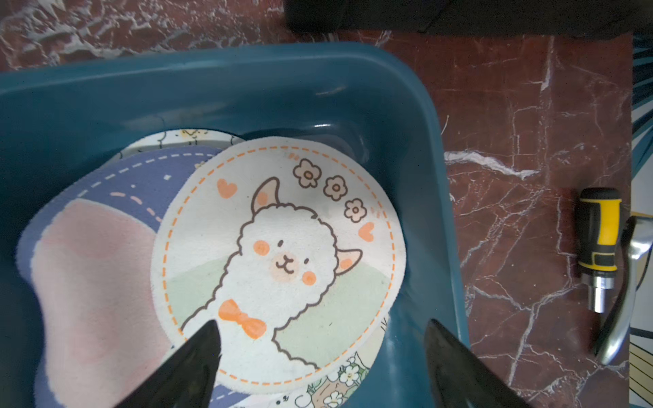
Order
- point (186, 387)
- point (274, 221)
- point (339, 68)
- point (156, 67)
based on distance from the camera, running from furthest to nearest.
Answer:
point (274, 221) → point (339, 68) → point (156, 67) → point (186, 387)

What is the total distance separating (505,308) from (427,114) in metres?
0.220

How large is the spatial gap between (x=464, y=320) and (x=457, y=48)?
216 mm

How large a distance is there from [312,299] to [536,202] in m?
0.245

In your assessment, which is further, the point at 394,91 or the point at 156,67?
the point at 394,91

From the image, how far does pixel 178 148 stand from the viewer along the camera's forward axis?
0.163 meters

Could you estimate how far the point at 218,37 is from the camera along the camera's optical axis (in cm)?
17.9

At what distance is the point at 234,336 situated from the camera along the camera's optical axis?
158 millimetres

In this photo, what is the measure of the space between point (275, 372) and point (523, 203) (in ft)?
0.887

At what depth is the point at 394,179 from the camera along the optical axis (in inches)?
6.98

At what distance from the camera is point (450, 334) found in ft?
0.270

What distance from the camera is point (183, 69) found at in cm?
11.0

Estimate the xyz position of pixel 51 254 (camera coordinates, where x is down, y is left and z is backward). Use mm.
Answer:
(29, 155, -132)

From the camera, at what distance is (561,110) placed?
0.766ft

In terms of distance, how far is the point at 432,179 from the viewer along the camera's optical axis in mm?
136

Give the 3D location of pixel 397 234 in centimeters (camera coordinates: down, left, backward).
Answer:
(2.4, -5.9, -17.6)

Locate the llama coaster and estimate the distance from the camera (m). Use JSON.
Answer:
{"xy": [279, 261], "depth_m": 0.163}

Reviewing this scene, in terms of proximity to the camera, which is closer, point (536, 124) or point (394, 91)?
point (394, 91)
